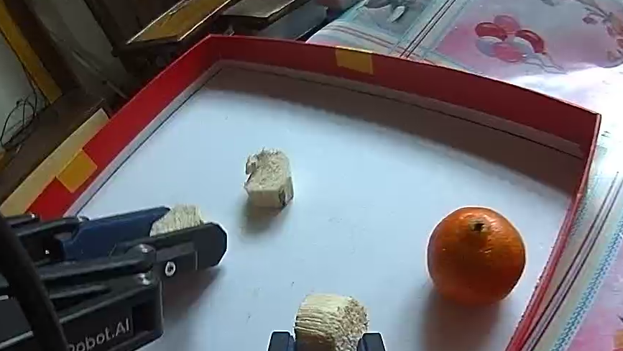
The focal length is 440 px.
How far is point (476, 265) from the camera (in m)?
0.136
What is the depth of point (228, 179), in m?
0.233
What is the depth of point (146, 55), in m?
1.370
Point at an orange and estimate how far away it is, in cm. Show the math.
Location: (476, 252)
Opposite edges: (476, 207), (476, 304)
Apparent size = 304 - 207 = 97 px
Real size ≈ 3.3 cm
Distance = focal length · real size / apparent size = 440 · 3.3 / 97 = 15.0 cm
